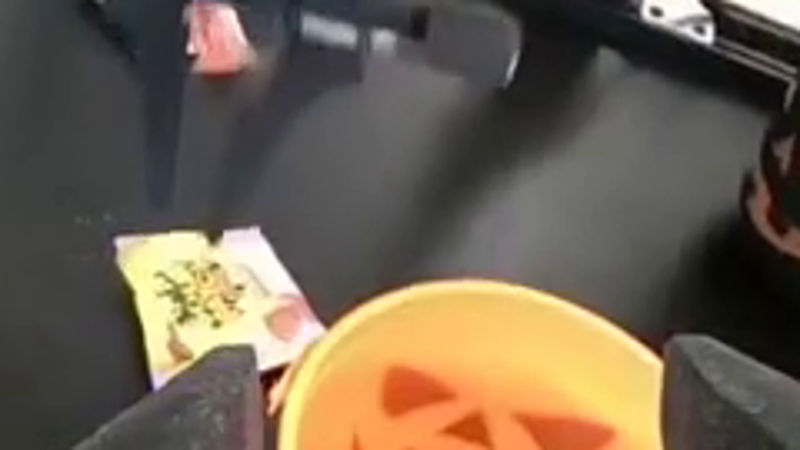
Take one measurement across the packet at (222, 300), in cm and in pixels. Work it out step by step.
Real span ≈ 7.3 cm
Edge pixels: (136, 312), (298, 291)
Apparent span = √((298 − 136)² + (312 − 291)²) = 163 px
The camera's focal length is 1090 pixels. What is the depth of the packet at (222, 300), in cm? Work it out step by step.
Depth = focal length × real span / apparent span = 1090 × 7.3 / 163 = 48.8 cm
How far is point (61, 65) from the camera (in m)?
0.546
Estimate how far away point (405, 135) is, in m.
0.582
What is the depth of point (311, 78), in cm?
35.0
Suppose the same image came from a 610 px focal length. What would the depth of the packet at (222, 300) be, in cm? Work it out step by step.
Depth = focal length × real span / apparent span = 610 × 7.3 / 163 = 27.3 cm
